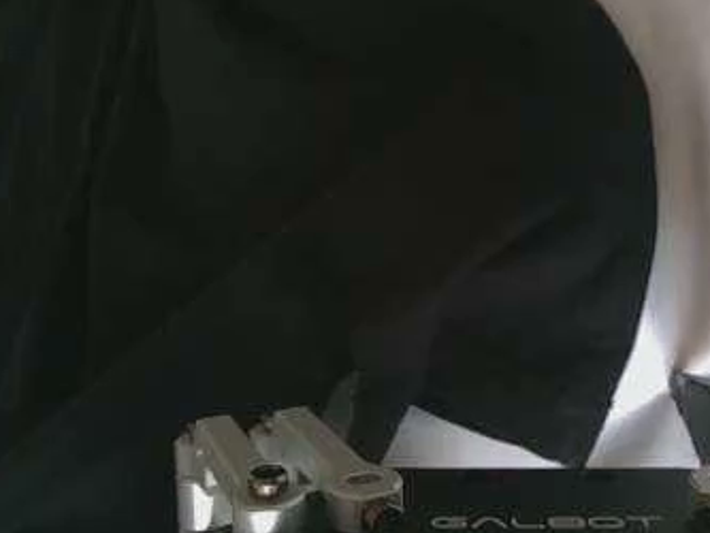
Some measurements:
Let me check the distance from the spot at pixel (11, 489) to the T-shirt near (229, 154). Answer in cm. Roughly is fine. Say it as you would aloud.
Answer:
fourteen centimetres
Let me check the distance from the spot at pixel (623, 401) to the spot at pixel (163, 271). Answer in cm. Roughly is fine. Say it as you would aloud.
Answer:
seventeen centimetres
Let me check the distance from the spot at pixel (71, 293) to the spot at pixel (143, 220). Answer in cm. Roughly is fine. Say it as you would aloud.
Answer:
four centimetres
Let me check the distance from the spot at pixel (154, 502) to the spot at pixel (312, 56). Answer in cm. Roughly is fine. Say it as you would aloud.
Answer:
fifteen centimetres
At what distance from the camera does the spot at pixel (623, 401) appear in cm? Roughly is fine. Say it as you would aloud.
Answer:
twenty centimetres
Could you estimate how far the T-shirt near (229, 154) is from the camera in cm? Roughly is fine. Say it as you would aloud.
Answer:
thirty centimetres
